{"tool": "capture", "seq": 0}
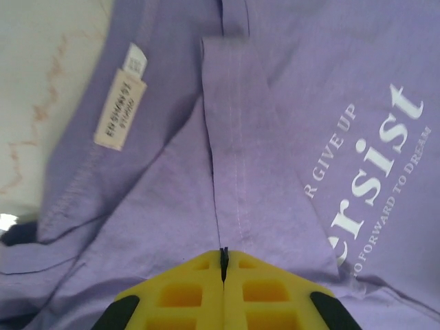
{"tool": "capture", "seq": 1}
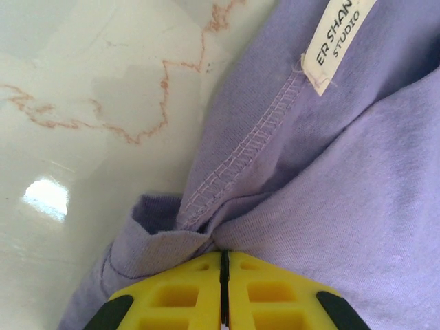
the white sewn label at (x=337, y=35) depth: 8.5cm
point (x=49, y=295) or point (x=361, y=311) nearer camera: Point (x=49, y=295)
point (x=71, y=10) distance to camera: 7.0cm
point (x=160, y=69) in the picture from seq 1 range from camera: 7.8cm
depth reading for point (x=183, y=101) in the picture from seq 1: 8.2cm
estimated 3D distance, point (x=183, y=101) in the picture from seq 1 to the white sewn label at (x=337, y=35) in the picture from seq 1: 5.3cm
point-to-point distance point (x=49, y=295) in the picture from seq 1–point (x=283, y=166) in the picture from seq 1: 8.5cm
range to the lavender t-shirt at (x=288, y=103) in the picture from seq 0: 18.1cm
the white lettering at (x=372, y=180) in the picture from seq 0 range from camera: 21.9cm
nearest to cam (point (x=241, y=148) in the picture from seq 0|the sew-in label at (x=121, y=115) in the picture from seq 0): The sew-in label at (x=121, y=115) in the picture from seq 0
